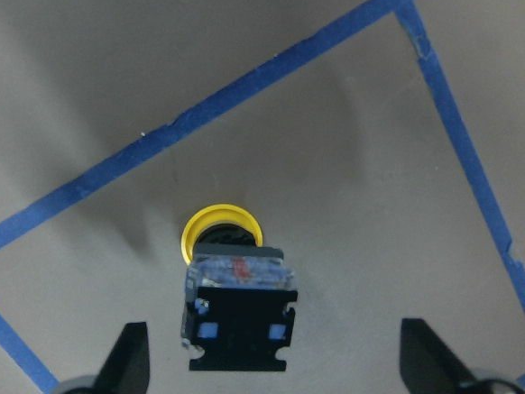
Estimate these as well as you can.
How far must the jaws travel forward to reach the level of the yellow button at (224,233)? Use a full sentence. The gripper's remaining advance to be level with the yellow button at (224,233) is 2.4 cm.
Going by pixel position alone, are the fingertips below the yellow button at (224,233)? Yes.
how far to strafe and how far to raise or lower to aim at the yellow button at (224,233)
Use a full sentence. To point right at the yellow button at (224,233), I need to shift 1.9 cm to the left and 3.2 cm up.
